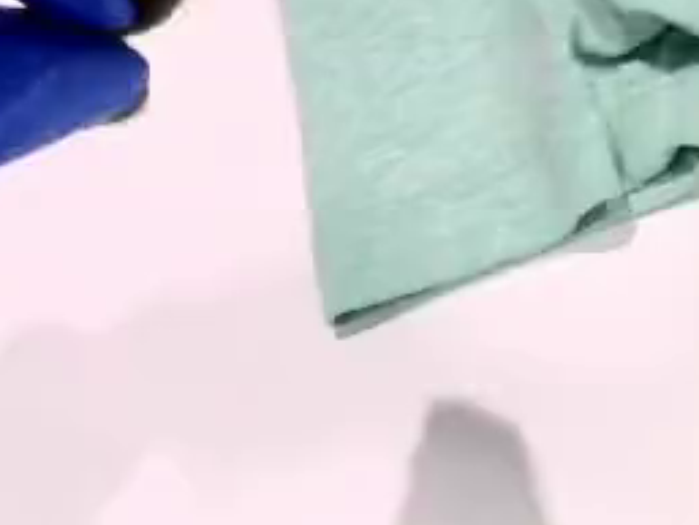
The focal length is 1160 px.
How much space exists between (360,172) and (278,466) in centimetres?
5.1

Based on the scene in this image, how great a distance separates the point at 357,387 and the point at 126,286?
0.04 metres

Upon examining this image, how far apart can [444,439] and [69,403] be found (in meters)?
0.07

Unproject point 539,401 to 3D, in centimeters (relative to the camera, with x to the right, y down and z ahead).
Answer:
(2.4, 1.9, 16.1)

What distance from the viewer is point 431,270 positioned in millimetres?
164

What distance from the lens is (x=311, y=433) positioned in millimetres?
179

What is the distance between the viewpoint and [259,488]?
0.18 m

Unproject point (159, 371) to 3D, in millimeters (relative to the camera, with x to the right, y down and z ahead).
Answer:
(-31, 19, 192)

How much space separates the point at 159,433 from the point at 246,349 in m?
0.02

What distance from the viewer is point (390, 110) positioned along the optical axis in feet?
0.53

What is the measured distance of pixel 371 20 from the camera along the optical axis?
0.16m

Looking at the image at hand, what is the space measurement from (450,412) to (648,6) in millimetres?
66

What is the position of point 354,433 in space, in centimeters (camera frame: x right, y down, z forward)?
(0.0, 2.7, 17.6)

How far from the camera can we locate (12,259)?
205 millimetres

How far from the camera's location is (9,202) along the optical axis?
0.674 ft

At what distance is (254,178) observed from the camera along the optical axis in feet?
0.59

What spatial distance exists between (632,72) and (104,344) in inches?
3.90

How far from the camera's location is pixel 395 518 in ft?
0.57
